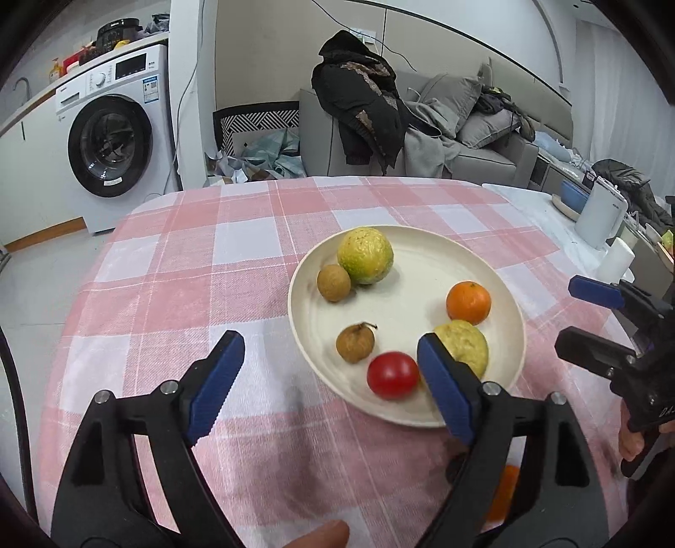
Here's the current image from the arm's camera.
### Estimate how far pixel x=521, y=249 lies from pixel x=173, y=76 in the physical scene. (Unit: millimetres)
about 1297 millimetres

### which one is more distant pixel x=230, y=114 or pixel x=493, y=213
pixel x=230, y=114

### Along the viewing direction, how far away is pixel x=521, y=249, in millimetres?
about 310 millimetres

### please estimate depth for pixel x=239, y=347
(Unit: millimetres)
about 101 millimetres

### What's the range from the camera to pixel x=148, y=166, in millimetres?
about 923 millimetres

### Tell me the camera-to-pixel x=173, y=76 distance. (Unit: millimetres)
about 725 millimetres

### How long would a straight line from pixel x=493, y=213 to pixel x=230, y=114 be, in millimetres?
about 1543 millimetres

